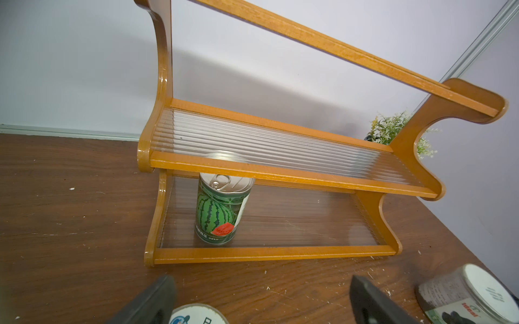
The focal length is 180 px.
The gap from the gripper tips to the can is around 16.5 centimetres.
